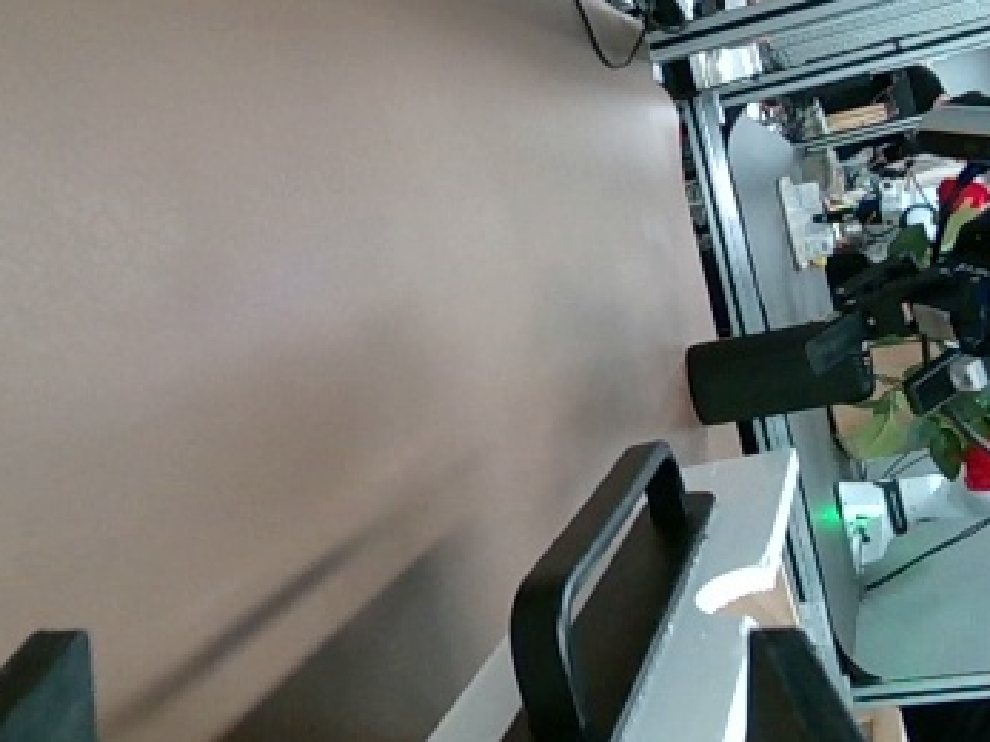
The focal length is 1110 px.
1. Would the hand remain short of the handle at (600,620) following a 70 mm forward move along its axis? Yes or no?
yes
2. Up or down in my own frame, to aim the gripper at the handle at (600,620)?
down
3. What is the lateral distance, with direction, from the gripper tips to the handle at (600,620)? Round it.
right 4 cm
